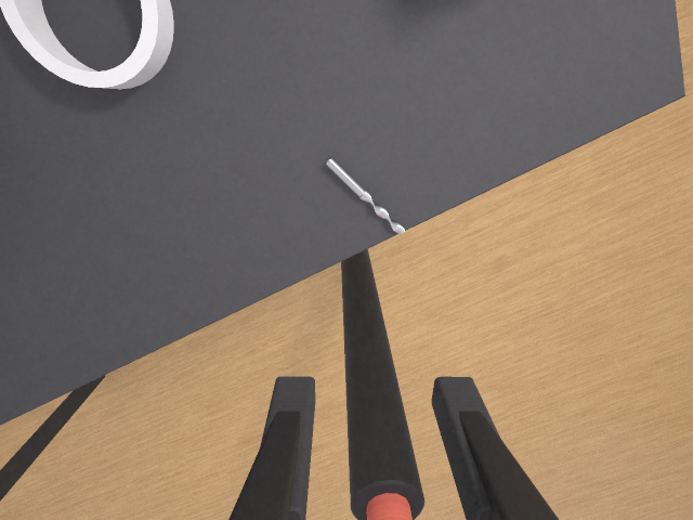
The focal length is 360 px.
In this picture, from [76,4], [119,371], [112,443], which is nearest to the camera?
[76,4]

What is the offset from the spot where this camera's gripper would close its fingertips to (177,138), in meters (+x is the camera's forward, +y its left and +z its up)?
(0.174, 0.138, 0.130)

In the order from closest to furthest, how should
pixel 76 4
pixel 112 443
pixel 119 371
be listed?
1. pixel 76 4
2. pixel 119 371
3. pixel 112 443

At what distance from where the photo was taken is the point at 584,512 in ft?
6.51

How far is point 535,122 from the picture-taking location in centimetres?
27.7

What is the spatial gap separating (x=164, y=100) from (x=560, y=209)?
4.438ft

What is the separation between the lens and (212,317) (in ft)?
1.11

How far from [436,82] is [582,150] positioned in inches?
47.17

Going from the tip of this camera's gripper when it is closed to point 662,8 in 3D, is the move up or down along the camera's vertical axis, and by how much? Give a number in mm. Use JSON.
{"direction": "up", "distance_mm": 212}

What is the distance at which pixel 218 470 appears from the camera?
69.29 inches

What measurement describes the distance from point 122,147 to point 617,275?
5.456 feet

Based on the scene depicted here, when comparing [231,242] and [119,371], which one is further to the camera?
[119,371]

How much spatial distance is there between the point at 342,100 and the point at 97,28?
173mm

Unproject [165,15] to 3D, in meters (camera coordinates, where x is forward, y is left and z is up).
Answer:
(0.232, 0.118, 0.158)

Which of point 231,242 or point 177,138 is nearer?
point 177,138

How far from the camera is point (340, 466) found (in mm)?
1774

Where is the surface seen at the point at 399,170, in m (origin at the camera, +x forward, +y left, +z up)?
(0.289, -0.043, 0.072)

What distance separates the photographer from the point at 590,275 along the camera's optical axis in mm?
1384

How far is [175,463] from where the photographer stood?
5.675 feet

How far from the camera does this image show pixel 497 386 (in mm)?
1595

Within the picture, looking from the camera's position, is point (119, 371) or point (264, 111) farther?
point (119, 371)

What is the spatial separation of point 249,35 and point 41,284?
281 millimetres

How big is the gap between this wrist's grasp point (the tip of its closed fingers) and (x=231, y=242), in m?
0.24

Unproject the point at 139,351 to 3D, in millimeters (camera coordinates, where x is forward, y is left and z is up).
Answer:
(352, 204, -90)

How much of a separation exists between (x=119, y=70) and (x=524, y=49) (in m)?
0.28

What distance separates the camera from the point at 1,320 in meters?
0.33
